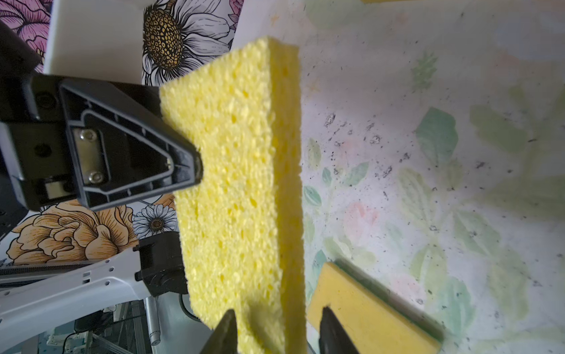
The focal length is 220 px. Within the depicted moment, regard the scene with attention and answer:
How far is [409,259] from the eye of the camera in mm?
205

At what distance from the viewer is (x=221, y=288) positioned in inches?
4.07

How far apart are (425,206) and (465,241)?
1.48 inches

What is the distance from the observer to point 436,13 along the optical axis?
8.75 inches

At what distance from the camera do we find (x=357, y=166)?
0.258 metres

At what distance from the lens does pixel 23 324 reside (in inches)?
10.02

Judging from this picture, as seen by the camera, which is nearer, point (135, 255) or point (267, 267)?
point (267, 267)

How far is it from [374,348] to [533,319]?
0.113 metres

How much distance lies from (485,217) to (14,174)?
0.982 ft

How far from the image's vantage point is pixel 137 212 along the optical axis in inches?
23.96

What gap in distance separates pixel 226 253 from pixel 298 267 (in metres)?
0.034

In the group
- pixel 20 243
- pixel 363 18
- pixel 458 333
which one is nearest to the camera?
pixel 458 333

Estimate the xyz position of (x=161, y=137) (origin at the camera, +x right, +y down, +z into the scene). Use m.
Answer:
(-0.054, -0.016, 0.100)

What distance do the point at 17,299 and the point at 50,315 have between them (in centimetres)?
4.4

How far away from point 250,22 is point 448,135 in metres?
0.443

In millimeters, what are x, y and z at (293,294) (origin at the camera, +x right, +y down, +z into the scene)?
(4, 41, 80)

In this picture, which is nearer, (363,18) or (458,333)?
(458,333)

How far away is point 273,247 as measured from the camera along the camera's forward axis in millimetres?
77

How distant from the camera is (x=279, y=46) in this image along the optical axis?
0.221 feet

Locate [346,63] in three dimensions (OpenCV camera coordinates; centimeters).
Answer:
(7.9, -13.0, 28.9)

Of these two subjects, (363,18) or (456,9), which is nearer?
(456,9)

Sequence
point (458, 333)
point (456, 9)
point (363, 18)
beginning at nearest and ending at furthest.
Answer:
1. point (458, 333)
2. point (456, 9)
3. point (363, 18)

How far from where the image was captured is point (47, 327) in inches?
10.66
